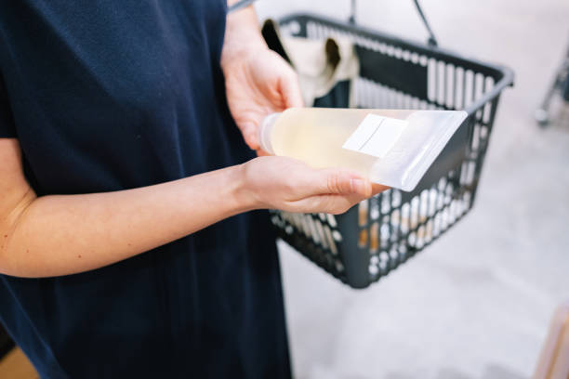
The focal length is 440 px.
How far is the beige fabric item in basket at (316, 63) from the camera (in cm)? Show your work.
Endpoints: (267, 44), (353, 44)
Physical span ~ 17.8 cm
Span in pixels = 353 - 267 = 86 px
Depth = focal length * physical span / span in pixels = 440 * 17.8 / 86 = 91.1 cm
